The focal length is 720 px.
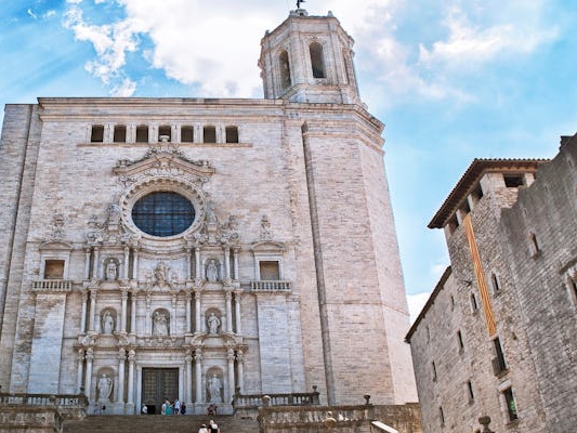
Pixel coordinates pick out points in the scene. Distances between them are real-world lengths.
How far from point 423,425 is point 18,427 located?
12940mm

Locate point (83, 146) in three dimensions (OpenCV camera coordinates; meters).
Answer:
(-9.30, -3.20, 32.12)

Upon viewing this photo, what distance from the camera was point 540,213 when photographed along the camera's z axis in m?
16.8

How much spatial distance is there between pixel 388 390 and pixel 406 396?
1208mm

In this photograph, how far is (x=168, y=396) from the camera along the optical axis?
2659cm

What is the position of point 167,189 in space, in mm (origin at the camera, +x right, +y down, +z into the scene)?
(-5371, -1182, 31718)

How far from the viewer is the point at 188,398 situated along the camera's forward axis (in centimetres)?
2622

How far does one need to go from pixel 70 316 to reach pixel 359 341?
11.3 m

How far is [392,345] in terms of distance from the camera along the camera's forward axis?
1155 inches

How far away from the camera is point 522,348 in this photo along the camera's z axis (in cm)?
1743

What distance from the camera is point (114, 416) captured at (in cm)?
2213

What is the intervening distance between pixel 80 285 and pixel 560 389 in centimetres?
1816

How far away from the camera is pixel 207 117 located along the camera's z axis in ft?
112

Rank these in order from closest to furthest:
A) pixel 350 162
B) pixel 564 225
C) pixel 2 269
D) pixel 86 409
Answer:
pixel 564 225 < pixel 86 409 < pixel 2 269 < pixel 350 162

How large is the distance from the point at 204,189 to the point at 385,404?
1168cm

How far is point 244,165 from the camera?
32.7 meters

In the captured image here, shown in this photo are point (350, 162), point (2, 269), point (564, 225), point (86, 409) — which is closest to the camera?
point (564, 225)

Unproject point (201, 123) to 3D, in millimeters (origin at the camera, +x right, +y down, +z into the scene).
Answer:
(-4079, -4363, 33854)

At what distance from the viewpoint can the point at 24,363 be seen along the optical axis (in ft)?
86.1

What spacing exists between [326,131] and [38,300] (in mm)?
15462

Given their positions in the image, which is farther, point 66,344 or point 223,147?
point 223,147

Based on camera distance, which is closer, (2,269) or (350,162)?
(2,269)

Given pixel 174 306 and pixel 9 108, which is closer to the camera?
pixel 174 306
